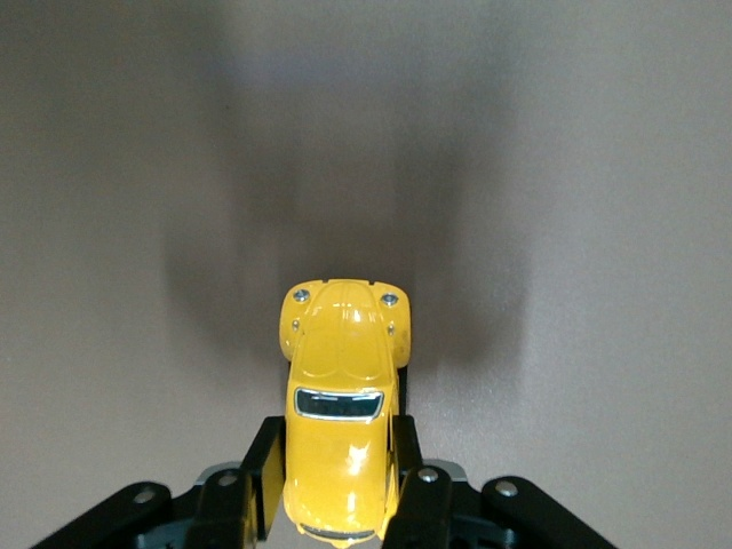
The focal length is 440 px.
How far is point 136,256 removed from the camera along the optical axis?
0.176 meters

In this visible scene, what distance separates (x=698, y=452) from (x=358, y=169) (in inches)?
6.56

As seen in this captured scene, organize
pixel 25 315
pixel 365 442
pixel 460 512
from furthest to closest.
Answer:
pixel 25 315 > pixel 365 442 > pixel 460 512

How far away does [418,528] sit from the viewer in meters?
0.089

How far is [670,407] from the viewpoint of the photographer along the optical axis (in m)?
0.165

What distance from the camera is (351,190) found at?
0.163 m

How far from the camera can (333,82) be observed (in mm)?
158

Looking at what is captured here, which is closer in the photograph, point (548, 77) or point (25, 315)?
point (548, 77)

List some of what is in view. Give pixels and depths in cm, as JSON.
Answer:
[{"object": "car", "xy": [343, 400], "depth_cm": 13.4}]

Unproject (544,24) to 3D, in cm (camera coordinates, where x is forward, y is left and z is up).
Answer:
(14.9, -6.0, 8.6)

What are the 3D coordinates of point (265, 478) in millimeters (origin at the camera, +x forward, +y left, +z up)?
(126, 30, -58)

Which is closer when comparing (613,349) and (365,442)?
(365,442)

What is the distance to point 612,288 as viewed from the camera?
160mm

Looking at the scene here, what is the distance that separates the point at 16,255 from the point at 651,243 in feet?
0.811

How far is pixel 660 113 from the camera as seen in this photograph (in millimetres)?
150

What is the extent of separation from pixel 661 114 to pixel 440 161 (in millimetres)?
76

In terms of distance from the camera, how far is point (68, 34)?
165mm

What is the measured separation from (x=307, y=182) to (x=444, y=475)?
0.357 ft
